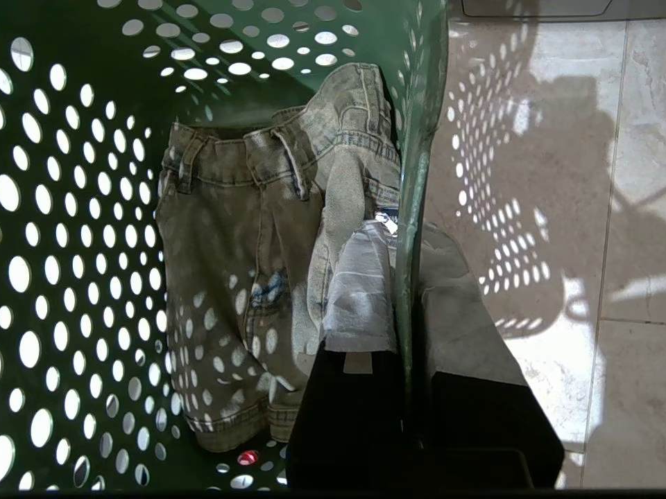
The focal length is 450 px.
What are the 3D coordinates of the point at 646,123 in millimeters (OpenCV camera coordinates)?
(405, -164, 546)

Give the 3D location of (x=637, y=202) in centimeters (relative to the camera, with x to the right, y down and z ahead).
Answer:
(40.2, -6.2, 55.9)

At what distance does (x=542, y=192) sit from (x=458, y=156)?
12.1 centimetres

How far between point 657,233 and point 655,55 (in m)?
0.229

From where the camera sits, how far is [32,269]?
19.7 centimetres

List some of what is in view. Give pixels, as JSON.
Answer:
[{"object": "laundry", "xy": [246, 256]}]

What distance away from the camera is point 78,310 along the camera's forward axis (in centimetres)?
21.1

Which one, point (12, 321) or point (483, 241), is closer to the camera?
point (12, 321)

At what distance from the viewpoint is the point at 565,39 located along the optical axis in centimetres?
55.8

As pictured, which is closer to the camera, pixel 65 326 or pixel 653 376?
pixel 65 326

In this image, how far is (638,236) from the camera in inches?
22.20

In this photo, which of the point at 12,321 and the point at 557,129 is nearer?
the point at 12,321

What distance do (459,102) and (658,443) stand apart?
21.52 inches

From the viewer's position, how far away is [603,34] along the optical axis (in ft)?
1.796

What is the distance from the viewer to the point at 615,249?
57.1cm

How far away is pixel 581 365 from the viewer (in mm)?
582

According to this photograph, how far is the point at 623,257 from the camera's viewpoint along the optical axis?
1.873 feet

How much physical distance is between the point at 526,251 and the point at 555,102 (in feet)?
0.656
